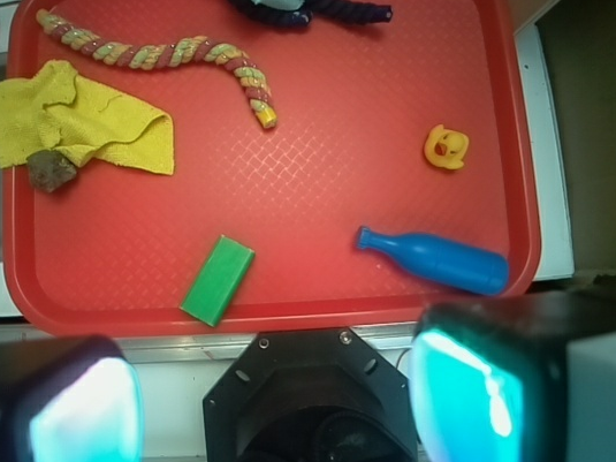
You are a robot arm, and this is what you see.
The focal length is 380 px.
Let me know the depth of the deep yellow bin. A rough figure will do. Not found.
